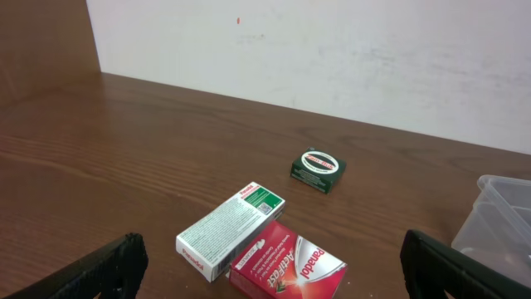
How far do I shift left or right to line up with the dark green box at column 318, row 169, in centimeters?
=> It's 7.2 centimeters right.
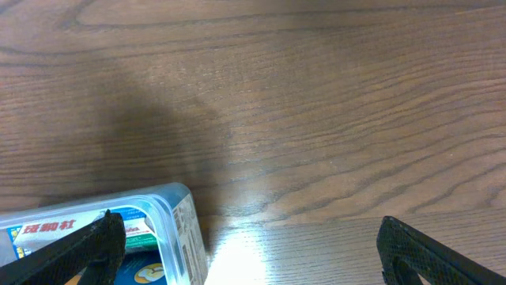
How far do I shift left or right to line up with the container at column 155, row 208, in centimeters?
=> It's 7.0 centimeters left.
